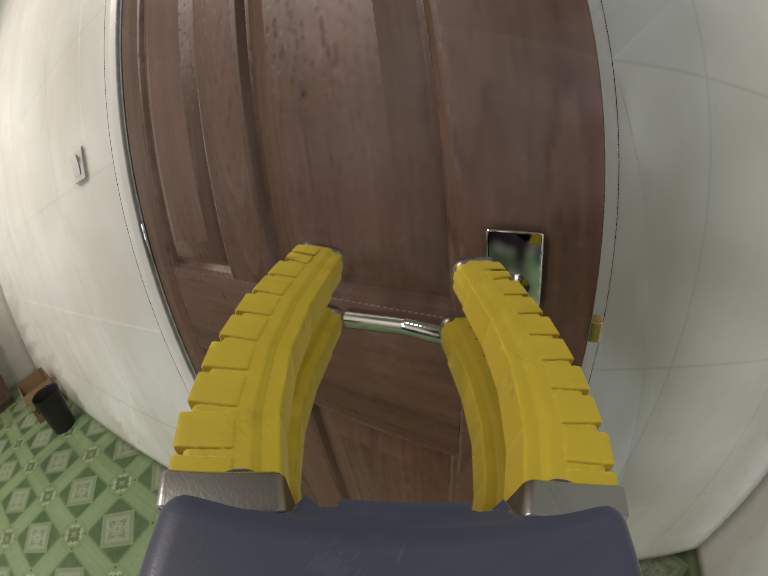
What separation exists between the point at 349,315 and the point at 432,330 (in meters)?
0.072

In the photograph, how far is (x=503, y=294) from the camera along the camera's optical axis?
115mm

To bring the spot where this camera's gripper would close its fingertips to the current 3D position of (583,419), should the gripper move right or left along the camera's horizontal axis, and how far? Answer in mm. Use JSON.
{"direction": "right", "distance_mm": 44}

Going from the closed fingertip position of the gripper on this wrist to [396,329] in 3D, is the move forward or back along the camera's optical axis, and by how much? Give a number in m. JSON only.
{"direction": "forward", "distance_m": 0.079}

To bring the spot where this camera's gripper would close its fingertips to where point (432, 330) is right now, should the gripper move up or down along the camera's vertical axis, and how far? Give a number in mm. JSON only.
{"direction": "down", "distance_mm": 22}

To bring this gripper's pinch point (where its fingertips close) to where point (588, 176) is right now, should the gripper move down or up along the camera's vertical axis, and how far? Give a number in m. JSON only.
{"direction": "up", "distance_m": 0.076}

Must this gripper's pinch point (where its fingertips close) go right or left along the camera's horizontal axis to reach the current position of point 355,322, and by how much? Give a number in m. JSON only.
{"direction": "left", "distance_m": 0.026}

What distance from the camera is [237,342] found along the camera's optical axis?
0.083m

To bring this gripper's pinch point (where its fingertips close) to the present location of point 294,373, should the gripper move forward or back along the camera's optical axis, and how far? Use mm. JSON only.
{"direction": "back", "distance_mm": 57}

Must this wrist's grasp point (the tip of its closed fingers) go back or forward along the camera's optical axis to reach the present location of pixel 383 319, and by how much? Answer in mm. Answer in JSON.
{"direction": "forward", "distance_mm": 87}

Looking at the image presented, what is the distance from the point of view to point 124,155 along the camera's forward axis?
522 millimetres

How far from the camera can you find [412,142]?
242mm

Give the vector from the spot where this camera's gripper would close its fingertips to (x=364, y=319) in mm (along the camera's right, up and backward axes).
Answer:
(-19, -18, -97)

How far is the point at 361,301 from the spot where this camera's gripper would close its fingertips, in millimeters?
182

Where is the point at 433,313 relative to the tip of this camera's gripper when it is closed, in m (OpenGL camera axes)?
(0.038, -0.017, -0.140)

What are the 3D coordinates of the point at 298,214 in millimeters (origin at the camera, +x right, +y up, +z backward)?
(-87, 75, -331)

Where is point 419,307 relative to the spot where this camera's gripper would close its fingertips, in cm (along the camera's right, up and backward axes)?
(2.6, -1.2, -14.7)

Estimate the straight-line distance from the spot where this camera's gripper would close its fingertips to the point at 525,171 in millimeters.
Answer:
132

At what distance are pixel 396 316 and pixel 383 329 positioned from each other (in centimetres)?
1.4
